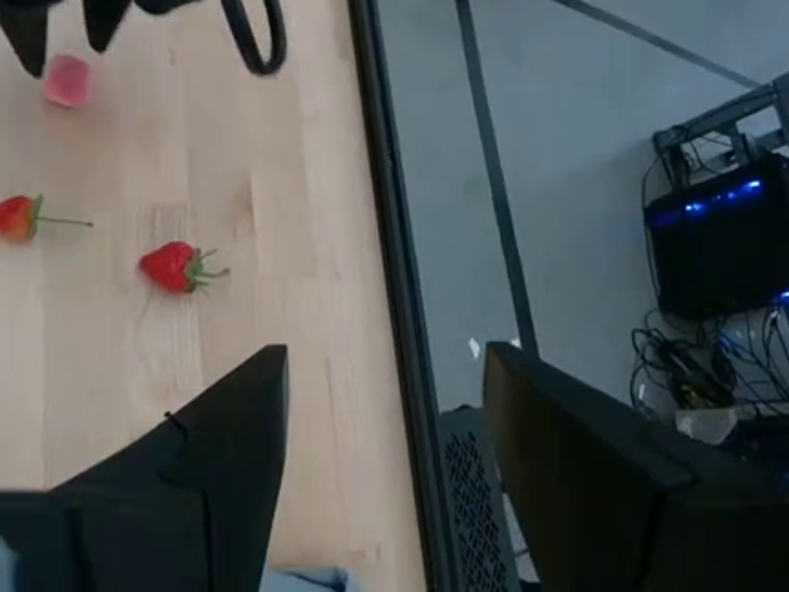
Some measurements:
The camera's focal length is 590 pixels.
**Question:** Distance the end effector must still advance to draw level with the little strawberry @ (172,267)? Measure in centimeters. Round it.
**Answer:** 25 cm.

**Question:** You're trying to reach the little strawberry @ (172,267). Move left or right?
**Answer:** Left.

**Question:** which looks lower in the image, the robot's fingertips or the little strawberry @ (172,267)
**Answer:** The robot's fingertips.

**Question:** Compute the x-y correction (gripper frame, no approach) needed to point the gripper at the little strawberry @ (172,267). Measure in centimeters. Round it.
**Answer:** Left 11 cm; down 7 cm.

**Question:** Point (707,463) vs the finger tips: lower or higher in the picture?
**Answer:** Lower.

